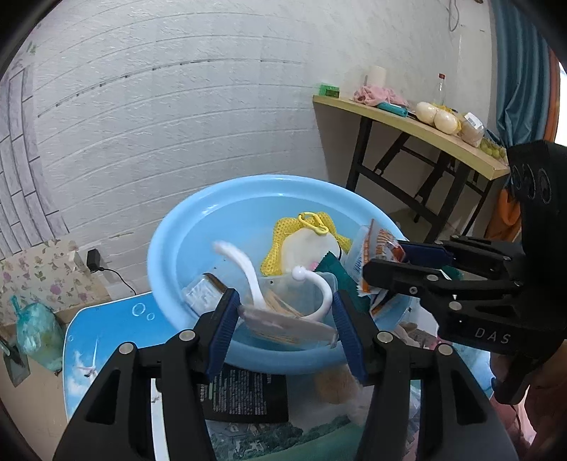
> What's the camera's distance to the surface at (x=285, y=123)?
Approx. 64.2 centimetres.
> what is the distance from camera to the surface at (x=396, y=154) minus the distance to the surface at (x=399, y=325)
Approx. 47.0 centimetres.
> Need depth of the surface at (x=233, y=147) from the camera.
Approx. 61.3 centimetres.
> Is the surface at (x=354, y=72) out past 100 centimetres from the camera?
Nope.
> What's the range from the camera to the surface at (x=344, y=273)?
Approx. 18.9 centimetres.
